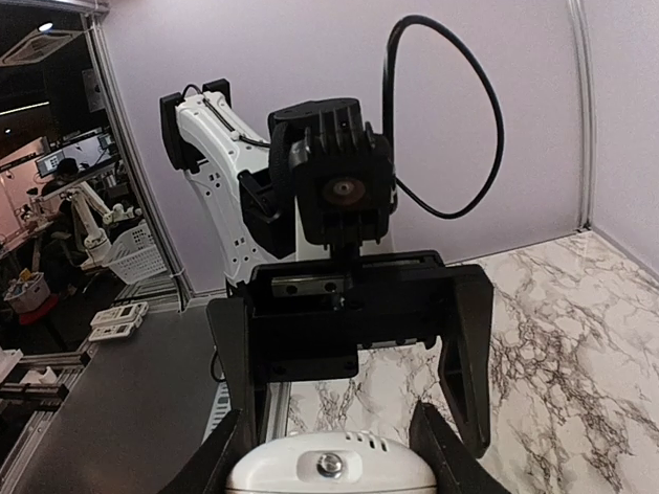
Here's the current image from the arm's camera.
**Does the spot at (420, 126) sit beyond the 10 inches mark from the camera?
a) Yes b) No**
a) Yes

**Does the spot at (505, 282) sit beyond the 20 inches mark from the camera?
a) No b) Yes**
b) Yes

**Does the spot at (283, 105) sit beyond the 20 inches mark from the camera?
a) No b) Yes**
b) Yes

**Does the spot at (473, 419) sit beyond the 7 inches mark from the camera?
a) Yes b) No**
b) No

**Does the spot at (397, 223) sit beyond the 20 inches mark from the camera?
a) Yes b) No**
a) Yes

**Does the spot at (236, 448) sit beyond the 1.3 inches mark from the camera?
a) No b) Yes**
b) Yes

